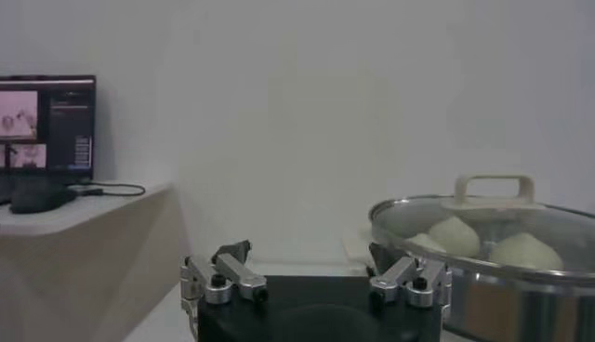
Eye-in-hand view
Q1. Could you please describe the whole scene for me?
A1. A robot gripper with two metal-linked fingers reaches in from the bottom of the view, facing a plain pale wall. On the right is a round metal pot with a clear lid and a cream handle, with pale bun-like items visible inside. On the left, a lit screen sits on a white surface beside a dark object and a black cable.

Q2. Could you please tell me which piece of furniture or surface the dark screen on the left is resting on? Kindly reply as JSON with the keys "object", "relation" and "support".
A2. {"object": "dark screen", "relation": "on", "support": "white shelf or table"}

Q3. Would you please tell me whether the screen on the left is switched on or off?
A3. Switched on

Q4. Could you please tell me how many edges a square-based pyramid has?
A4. Eight edges

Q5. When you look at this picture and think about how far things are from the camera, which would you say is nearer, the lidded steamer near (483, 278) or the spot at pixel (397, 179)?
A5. The lidded steamer near (483, 278)

